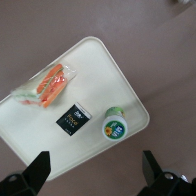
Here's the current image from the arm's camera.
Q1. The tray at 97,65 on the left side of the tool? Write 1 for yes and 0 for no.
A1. 1

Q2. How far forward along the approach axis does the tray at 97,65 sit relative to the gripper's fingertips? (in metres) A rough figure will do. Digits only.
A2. 0.24

